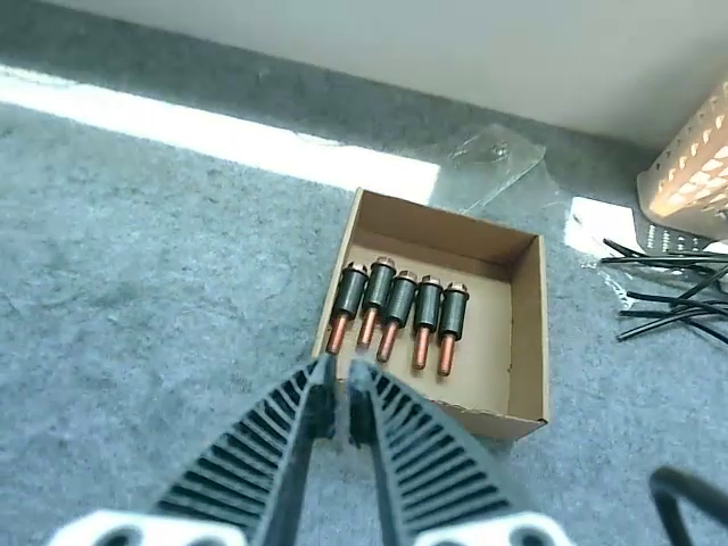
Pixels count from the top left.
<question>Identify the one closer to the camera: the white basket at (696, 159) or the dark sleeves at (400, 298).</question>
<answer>Going with the dark sleeves.</answer>
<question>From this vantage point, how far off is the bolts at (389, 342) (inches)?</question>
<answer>The camera is 14.5 in from the bolts at (389, 342).</answer>
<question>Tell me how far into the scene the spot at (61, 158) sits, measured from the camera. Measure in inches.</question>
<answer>Roughly 16.1 in.</answer>
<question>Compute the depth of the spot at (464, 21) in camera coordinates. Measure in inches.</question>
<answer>19.0 in from the camera.</answer>
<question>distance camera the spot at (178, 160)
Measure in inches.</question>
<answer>I'd say 17.0 in.</answer>
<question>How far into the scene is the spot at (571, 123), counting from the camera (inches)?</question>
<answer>Somewhere near 22.1 in.</answer>
